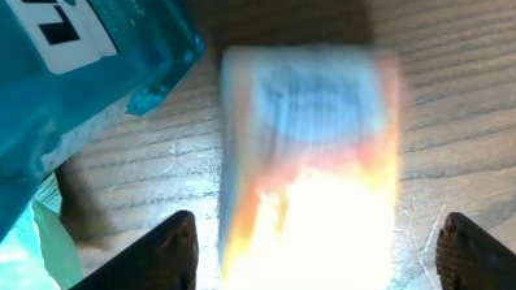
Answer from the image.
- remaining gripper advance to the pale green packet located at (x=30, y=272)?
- 11 mm
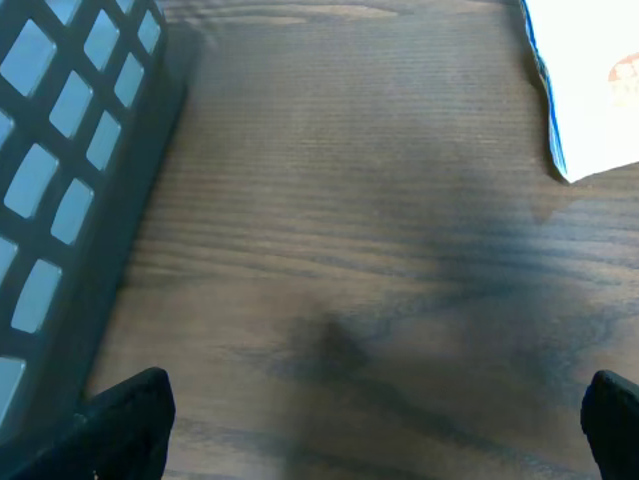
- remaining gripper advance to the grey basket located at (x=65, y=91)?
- 99 mm
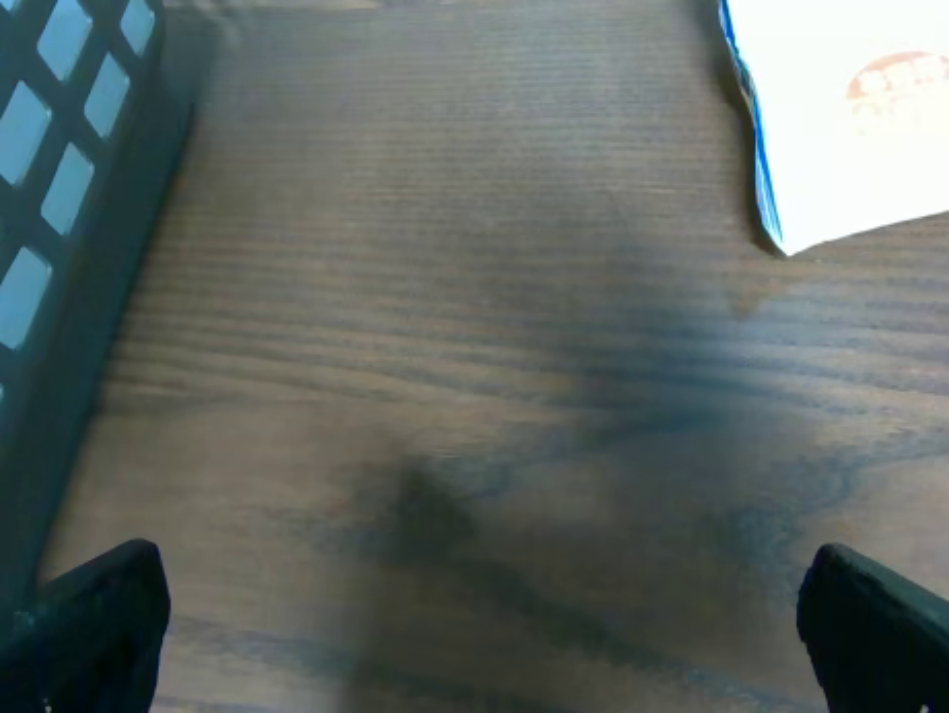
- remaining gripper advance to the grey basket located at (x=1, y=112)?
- 97 mm
